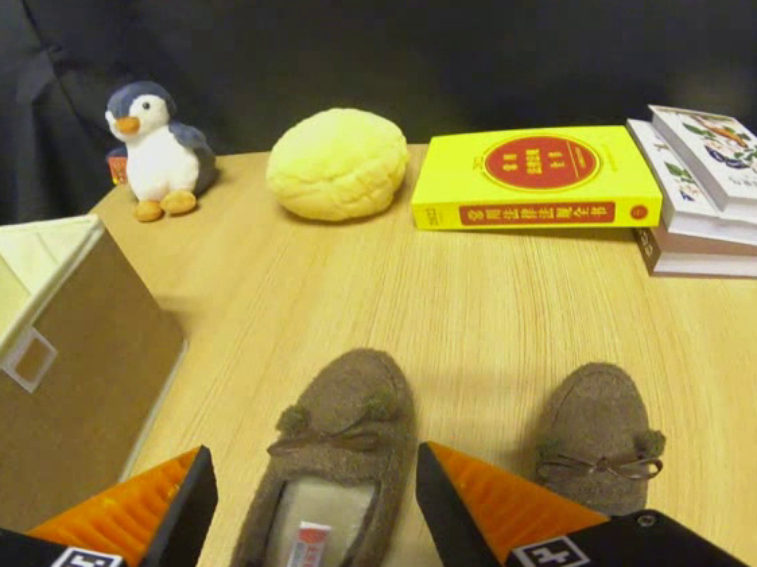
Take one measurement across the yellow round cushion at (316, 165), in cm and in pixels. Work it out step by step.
Physical span ≈ 15.7 cm
Edges: (267, 165), (408, 165)
Span in pixels = 408 − 267 = 141 px
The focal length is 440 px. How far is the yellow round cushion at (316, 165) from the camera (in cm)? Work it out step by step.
Distance = focal length × physical span ÷ span in pixels = 440 × 15.7 ÷ 141 = 49.0 cm
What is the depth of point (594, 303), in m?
0.337
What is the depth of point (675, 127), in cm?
37.2
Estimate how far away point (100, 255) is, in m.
0.298
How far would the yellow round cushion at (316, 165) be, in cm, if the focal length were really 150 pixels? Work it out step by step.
Distance = focal length × physical span ÷ span in pixels = 150 × 15.7 ÷ 141 = 16.7 cm
